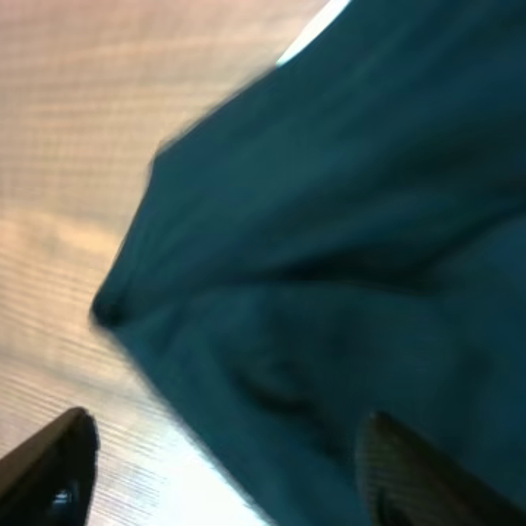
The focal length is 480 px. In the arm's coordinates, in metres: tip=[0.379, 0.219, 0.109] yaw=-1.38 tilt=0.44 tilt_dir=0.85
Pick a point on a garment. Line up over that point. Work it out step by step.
Garment: pixel (409, 253)
Going straight down, the gripper lands at: (300, 321)
Gap right in the picture ≈ 0.044 m
Gap up in the picture ≈ 0.030 m
Picture right, in the arm's axes = (cos(yaw), sin(yaw)) = (cos(-1.38), sin(-1.38)) = (0.190, -0.982)
Picture up, in the arm's axes = (-sin(yaw), cos(yaw)) = (0.982, 0.190)
Move = gap right × picture right + gap up × picture up = 0.044 × (0.190, -0.982) + 0.030 × (0.982, 0.190) = (0.038, -0.038) m
Target = tip + move = (0.379, 0.219) + (0.038, -0.038) = (0.417, 0.181) m
Length of the move = √(0.038² + (-0.038)²) = 0.054 m
Already lined up (within 0.02 m)? 0.054 ≥ 0.02, so no
